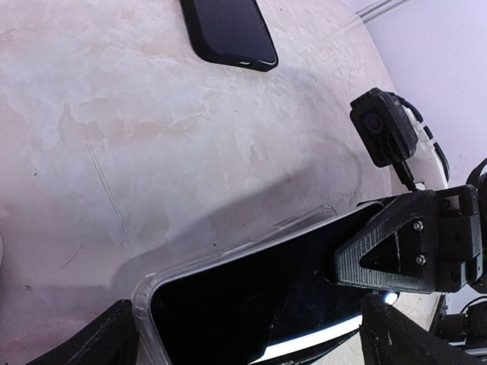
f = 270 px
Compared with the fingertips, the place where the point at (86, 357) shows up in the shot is lower.
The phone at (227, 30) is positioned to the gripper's left.
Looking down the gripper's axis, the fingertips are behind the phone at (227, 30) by 134 mm.
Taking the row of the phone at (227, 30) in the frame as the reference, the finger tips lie below it.
